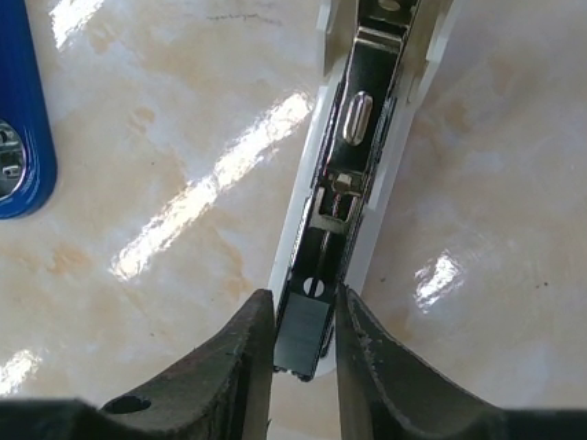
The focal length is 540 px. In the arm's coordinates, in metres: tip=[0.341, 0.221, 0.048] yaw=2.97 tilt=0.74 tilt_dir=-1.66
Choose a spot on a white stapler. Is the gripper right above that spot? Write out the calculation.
White stapler: at (391, 99)
Where the gripper would land: (305, 300)
Error right in the image: about 0.022 m
Error up in the image: about 0.054 m
Image right, in the arm's axes = (cos(yaw), sin(yaw)) = (cos(2.97), sin(2.97)) = (-0.985, 0.171)
Image up, in the arm's axes = (-sin(yaw), cos(yaw)) = (-0.171, -0.985)
Move = error right * image right + error up * image up = 0.022 * (-0.985, 0.171) + 0.054 * (-0.171, -0.985) = (-0.031, -0.049) m
New position = tip + move = (0.341, 0.221) + (-0.031, -0.049) = (0.310, 0.172) m
Distance to move = sqrt((-0.031)^2 + (-0.049)^2) = 0.058 m
Lined up (within 0.02 m)? 0.058 >= 0.02, so no
